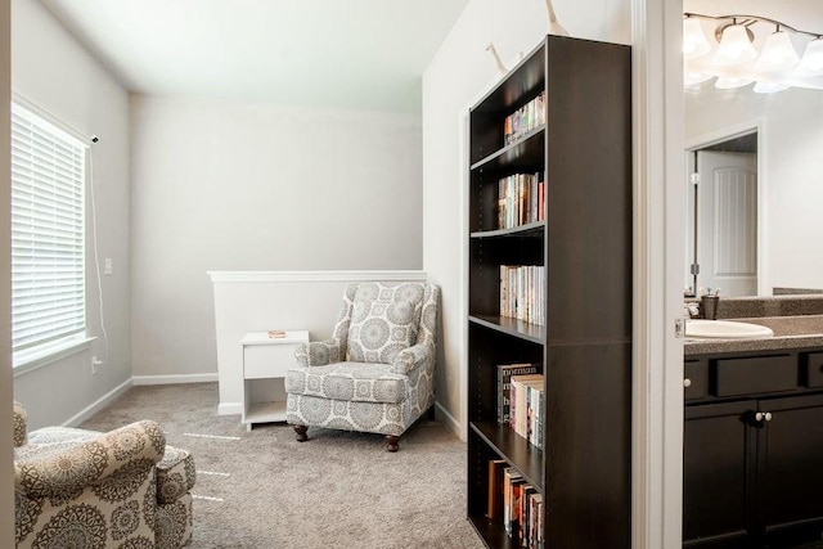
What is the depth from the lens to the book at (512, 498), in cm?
181.5
